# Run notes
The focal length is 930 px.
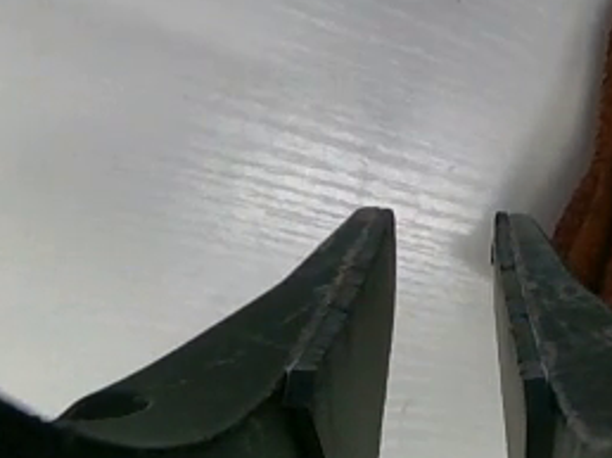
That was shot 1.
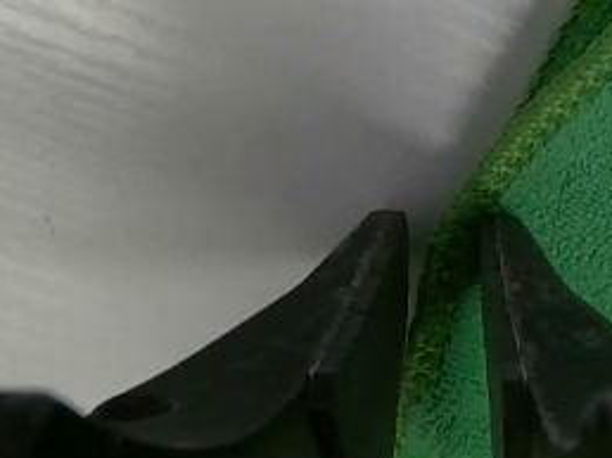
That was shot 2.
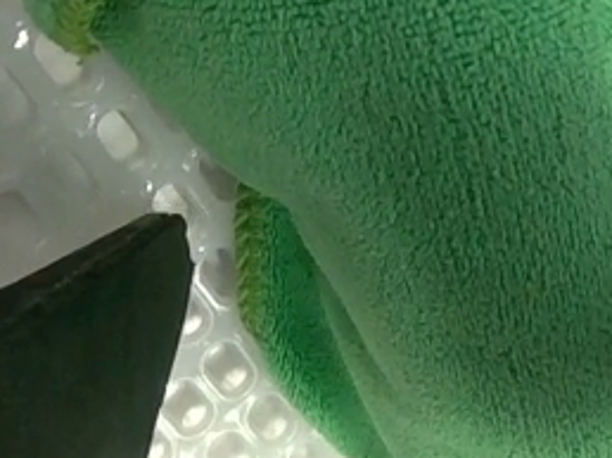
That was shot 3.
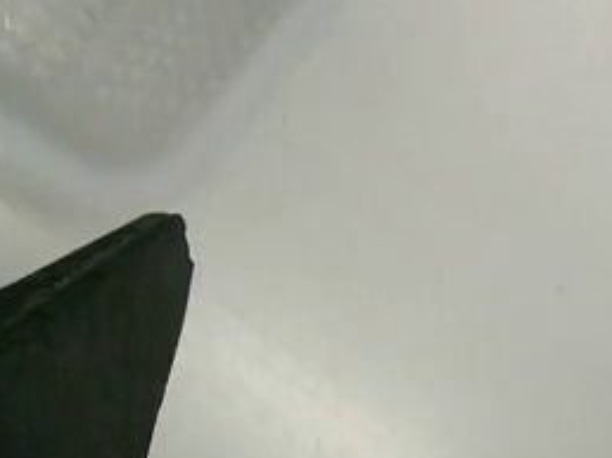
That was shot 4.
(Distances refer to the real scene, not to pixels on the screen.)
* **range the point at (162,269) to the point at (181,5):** 26.4 cm.
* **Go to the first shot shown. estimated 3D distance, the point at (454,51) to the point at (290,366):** 13.6 cm.
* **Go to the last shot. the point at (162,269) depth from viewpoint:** 14.6 cm.
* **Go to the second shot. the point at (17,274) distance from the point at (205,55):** 4.7 cm.
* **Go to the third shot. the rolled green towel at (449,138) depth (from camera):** 10.2 cm.
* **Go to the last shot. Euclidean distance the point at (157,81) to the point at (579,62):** 28.5 cm.
